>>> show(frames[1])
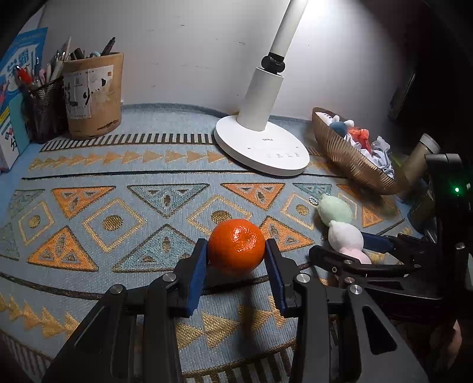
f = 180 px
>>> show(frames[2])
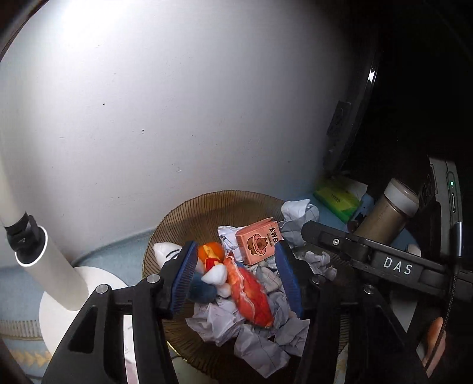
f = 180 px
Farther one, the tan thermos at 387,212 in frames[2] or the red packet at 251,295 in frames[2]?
the tan thermos

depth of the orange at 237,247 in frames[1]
103 mm

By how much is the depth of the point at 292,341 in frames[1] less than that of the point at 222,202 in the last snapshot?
185 mm

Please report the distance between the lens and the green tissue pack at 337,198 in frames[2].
447 mm

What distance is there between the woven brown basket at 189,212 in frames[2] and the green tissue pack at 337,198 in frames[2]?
400 mm

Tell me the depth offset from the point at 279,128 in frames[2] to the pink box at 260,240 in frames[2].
-54 mm

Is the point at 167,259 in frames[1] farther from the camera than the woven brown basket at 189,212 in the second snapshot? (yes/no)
no

